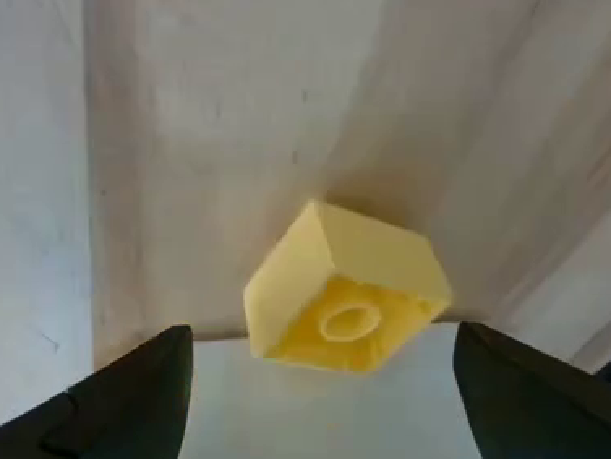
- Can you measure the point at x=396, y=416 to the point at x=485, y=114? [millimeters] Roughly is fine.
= 72
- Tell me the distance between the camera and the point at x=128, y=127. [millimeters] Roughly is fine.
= 94
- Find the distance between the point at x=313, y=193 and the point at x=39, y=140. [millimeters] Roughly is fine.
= 55
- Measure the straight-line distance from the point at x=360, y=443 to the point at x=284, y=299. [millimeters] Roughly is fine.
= 39
